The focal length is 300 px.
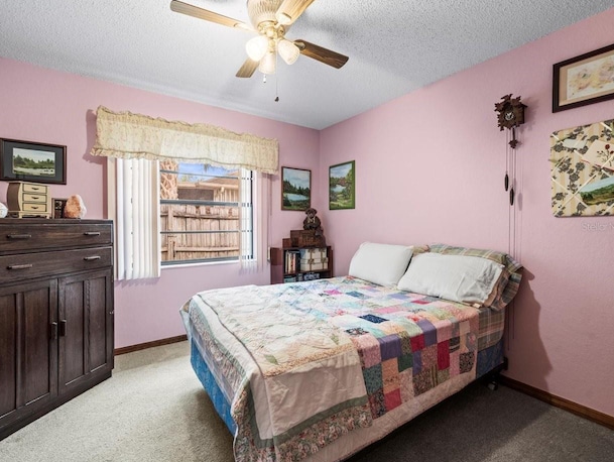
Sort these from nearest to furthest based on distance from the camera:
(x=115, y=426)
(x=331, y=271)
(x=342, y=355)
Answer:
(x=342, y=355)
(x=115, y=426)
(x=331, y=271)

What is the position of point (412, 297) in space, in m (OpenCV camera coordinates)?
(0.83, 0.51, 2.32)

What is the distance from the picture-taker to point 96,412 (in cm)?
200

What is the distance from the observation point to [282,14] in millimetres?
1523

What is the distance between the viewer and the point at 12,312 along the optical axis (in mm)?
1813

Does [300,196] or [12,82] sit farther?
[300,196]

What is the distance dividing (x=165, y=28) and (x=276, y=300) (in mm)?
2017

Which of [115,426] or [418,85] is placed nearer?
[115,426]

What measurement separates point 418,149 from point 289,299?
193 centimetres

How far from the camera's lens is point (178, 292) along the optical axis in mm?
3167

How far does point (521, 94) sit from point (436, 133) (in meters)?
0.69

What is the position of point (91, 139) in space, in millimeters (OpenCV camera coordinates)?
(-1969, -834, 2688)

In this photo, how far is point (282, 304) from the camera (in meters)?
2.06

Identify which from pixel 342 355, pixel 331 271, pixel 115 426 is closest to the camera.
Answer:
pixel 342 355

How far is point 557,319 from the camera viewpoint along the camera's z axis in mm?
2063

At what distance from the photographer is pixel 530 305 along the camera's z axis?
219cm

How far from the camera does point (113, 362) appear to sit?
8.06 feet

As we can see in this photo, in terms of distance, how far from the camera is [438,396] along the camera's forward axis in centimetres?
174

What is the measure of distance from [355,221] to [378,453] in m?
2.44

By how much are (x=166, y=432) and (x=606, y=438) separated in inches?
102

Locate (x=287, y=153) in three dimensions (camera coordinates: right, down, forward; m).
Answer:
(-0.25, -1.01, 3.86)

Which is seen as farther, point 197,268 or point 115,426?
point 197,268

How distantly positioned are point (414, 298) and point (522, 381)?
0.99 metres
